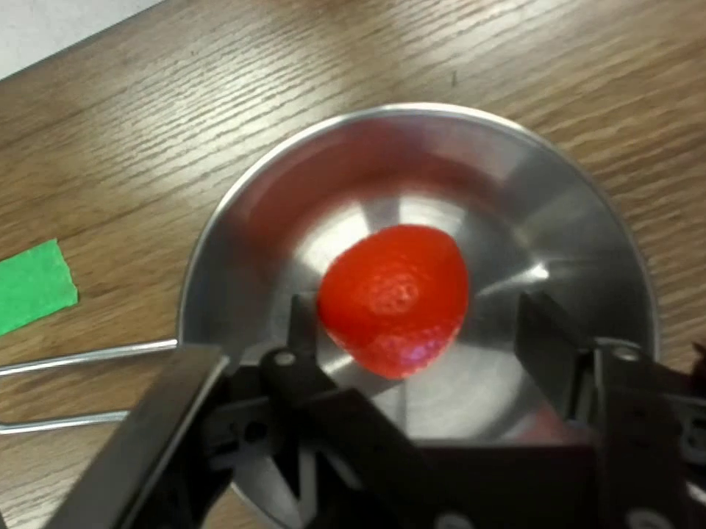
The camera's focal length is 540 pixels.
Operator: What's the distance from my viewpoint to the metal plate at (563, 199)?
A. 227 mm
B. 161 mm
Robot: B
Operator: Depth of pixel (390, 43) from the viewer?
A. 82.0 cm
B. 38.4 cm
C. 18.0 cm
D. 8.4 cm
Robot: C
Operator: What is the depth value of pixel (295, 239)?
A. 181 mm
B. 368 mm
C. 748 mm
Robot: A
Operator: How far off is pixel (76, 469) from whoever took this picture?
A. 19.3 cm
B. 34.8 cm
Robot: A
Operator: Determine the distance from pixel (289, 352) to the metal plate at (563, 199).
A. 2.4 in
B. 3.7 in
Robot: B
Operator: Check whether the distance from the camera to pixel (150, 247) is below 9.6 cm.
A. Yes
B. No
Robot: B
